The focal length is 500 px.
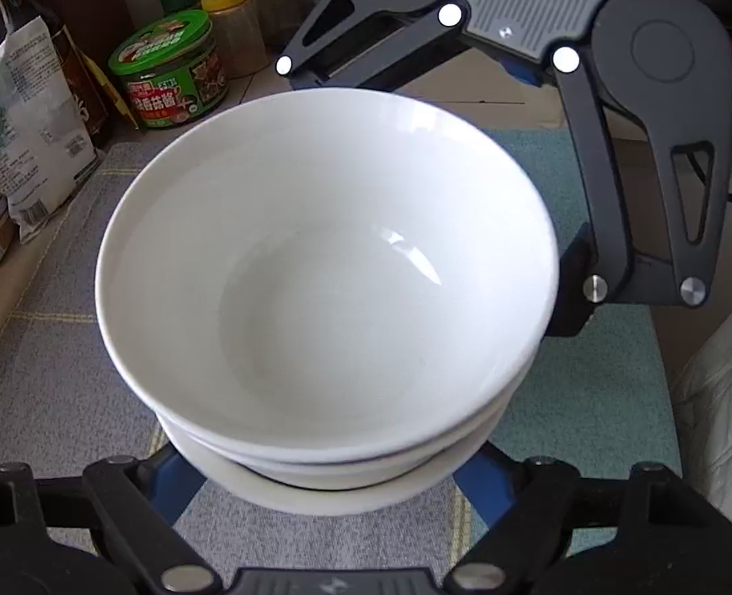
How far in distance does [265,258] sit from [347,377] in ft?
0.154

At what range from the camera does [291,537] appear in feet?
0.578

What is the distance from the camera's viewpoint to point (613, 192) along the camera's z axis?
121 millimetres

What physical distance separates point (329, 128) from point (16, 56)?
30.6 centimetres

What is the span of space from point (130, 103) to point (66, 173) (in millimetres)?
83

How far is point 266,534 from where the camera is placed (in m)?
0.177

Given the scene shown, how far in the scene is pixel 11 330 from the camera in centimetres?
24.9

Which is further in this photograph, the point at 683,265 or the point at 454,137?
the point at 454,137

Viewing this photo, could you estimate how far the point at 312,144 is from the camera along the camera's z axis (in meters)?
0.148

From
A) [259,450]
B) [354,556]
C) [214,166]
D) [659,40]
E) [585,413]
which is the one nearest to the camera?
[259,450]

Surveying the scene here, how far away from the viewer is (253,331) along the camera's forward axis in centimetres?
14.1

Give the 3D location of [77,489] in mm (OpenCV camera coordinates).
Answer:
(-58, 39, 83)

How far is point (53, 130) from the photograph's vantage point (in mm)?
317

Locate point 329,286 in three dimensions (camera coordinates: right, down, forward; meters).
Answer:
(-0.011, -0.003, 0.149)

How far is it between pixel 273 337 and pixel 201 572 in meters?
0.085

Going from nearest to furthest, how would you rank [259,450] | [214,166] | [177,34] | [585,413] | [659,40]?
[259,450] → [659,40] → [214,166] → [585,413] → [177,34]

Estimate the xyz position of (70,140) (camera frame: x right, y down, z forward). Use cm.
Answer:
(-23.3, -12.8, 33.1)

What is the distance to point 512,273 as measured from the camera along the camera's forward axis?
0.120 m

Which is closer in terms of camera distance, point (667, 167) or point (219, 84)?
point (667, 167)

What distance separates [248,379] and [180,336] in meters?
0.022

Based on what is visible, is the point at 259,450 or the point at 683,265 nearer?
the point at 259,450

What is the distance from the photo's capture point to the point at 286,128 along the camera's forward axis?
145 mm

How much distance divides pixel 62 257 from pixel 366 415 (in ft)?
0.843
